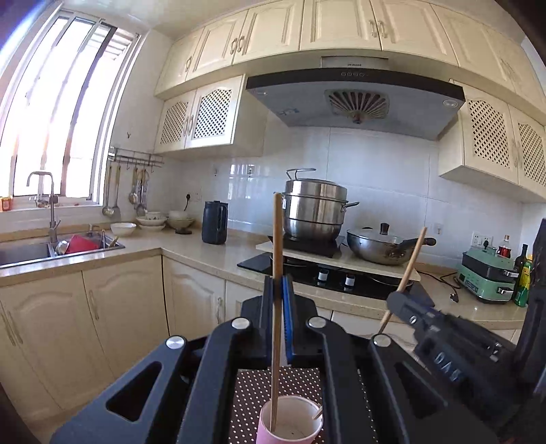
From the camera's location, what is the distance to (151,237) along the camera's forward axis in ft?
3.463

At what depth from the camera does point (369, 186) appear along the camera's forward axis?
1.058m

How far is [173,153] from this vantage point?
1.286m

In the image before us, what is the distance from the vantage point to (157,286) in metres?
0.911

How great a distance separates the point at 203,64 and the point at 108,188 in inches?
38.95

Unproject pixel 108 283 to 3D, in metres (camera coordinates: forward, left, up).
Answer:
(0.652, 0.698, -0.231)

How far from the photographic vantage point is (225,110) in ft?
3.358

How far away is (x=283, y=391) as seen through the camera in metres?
0.334

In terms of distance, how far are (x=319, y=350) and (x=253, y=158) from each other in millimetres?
1380

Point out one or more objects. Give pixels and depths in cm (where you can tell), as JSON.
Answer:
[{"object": "brown dotted mat", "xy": [246, 393], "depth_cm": 31.8}, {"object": "wooden chopstick", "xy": [277, 260]}, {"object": "pink paper cup", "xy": [290, 422]}]

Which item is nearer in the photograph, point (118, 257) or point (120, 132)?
point (118, 257)

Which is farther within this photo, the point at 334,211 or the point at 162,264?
the point at 162,264

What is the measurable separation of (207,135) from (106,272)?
0.893 meters

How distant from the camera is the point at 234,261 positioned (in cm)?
87.6

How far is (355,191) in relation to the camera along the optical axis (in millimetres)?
1094

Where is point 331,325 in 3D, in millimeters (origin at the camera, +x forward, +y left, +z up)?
(75, -23, -39)

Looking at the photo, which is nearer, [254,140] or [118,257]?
[118,257]

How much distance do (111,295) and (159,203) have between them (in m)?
0.938
